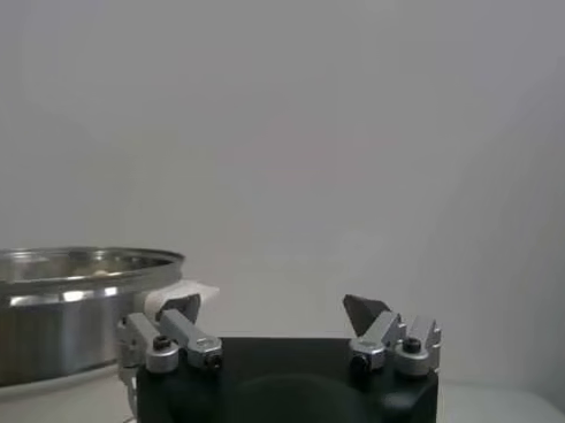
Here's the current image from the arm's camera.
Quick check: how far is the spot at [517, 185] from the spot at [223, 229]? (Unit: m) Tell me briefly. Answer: The spot at [517, 185] and the spot at [223, 229] are 0.472 m apart.
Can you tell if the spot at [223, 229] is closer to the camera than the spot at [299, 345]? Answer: No
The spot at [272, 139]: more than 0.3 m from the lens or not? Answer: Yes
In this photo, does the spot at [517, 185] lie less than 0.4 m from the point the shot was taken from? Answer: No
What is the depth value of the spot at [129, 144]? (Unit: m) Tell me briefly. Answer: The z-distance from the camera to the spot at [129, 144] is 0.687 m.
